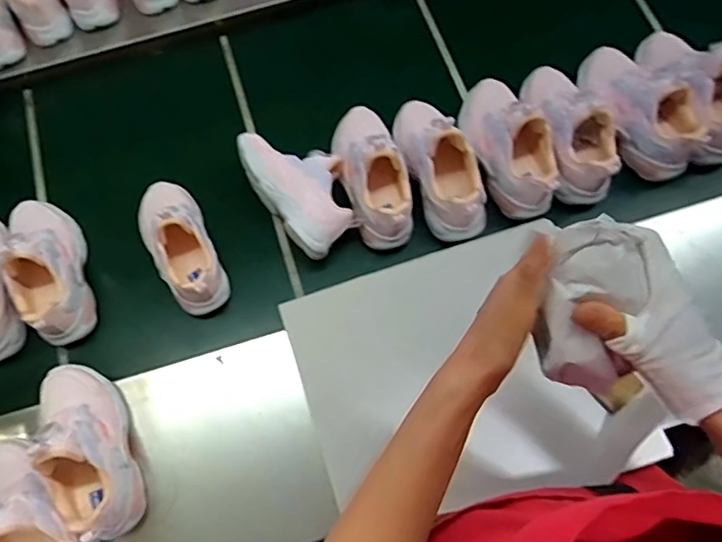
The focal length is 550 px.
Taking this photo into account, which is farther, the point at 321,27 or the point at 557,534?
the point at 321,27

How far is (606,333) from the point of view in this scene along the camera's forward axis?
384 millimetres

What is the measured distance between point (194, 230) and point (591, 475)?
522 millimetres

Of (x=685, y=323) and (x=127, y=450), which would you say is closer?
(x=685, y=323)

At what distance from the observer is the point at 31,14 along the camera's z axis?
756 mm

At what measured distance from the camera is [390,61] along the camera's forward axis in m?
0.851

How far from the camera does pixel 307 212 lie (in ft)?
2.224

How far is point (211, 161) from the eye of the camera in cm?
80.8

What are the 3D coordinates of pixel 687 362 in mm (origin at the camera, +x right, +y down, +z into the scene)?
(211, 59, 376)

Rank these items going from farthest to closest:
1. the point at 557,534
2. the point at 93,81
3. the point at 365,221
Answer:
the point at 93,81
the point at 365,221
the point at 557,534

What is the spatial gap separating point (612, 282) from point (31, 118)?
81.4cm

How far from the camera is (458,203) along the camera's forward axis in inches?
26.21

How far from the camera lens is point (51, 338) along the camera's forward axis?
651mm

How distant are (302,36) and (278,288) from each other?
0.413 metres

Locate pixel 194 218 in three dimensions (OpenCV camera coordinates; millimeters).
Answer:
(-211, -67, 677)

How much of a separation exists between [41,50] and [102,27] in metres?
0.100

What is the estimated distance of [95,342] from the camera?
0.700 metres

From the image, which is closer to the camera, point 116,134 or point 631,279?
point 631,279

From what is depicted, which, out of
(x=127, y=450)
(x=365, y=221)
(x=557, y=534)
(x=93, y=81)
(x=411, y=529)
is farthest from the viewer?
(x=93, y=81)

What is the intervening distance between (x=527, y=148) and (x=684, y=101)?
0.631 ft

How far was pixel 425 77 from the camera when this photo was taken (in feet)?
2.760

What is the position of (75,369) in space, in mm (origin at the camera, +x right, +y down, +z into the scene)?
(-330, 114, 606)

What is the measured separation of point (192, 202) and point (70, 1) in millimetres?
368
